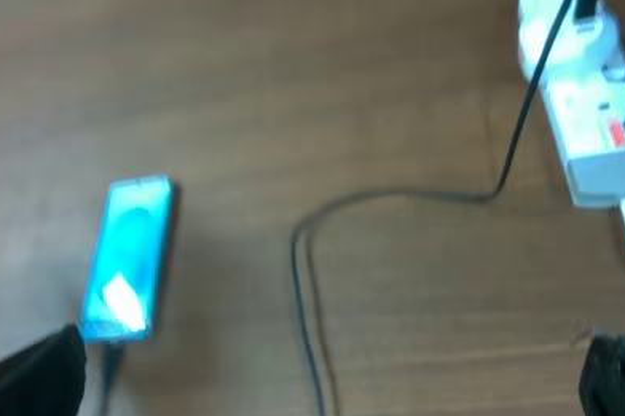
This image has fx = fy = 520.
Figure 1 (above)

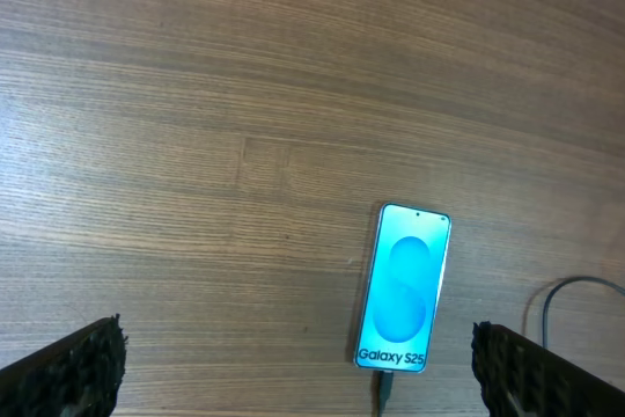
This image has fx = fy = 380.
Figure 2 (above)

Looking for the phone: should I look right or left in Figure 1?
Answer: left
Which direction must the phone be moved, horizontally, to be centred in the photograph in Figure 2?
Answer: left
